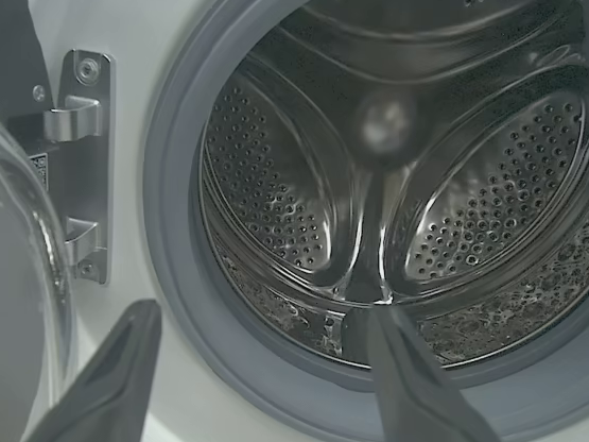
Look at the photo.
**Question:** For this image, is the camera closer to the surface at 356,235 or not, when compared with the surface at 123,125? Return a boolean.
**Answer:** False

**Question:** What distance is the drum at 417,154 from the camera at? Tell me briefly.
**Answer:** Around 67 cm.

**Question:** Distance of the surface at 410,213 from the lens? Tell me briefly.
**Answer:** That's 70 cm.

**Question:** quick q: the surface at 257,323 farther from cam than the surface at 486,168? Return a boolean.
**Answer:** False

**Question:** From the camera, how far is the surface at 540,266? Tell me briefly.
**Answer:** I'd say 63 cm.

